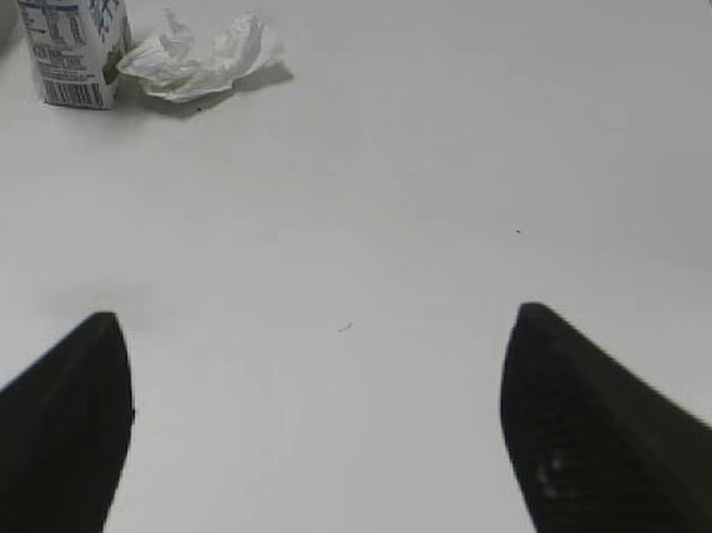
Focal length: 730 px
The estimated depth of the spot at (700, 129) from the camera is 477 millimeters.
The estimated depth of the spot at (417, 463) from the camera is 332 millimeters.
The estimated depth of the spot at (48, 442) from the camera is 86 millimeters.
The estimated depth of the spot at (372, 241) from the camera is 395 millimeters.
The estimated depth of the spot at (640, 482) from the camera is 84 millimeters.
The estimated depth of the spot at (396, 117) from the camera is 450 millimeters.
